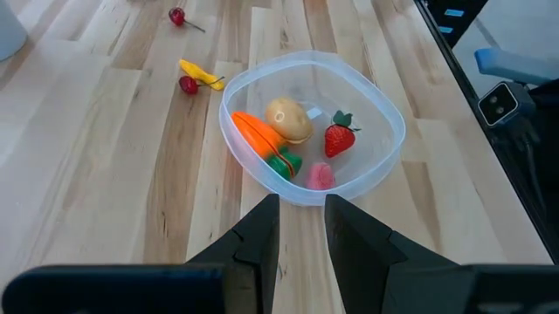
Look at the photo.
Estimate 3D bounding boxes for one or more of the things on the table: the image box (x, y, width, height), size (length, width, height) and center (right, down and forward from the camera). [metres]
1. red toy cherry: [179, 76, 19, 19]; [0.022, 0.015, 0.016]; [-0.109, -0.084, 0.340] m

